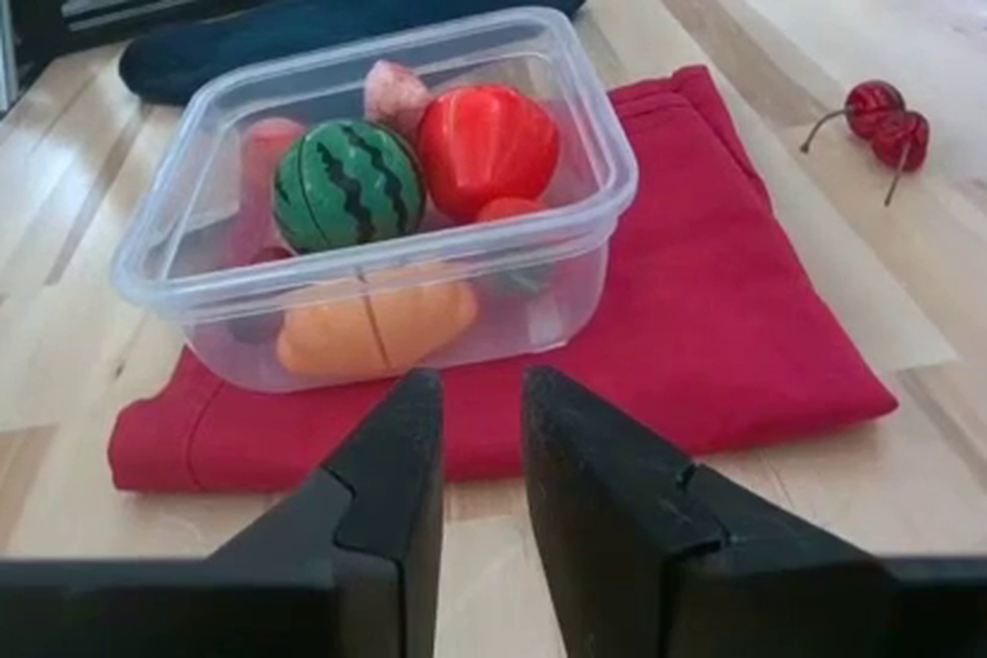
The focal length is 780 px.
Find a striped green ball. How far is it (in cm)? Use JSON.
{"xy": [346, 187], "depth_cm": 29.2}
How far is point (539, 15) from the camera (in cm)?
33.8
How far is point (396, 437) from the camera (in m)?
0.081
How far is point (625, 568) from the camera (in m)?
0.067
